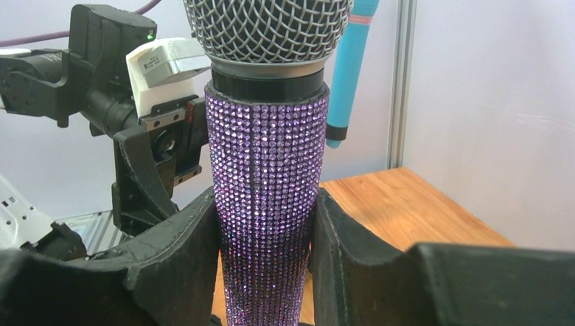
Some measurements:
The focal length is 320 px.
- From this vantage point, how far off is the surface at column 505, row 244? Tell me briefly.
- Close to 59.9 cm.
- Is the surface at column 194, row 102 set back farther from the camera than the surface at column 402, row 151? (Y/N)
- N
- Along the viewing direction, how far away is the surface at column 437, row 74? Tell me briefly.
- 71.0 cm.
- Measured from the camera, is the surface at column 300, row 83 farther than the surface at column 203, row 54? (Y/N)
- N
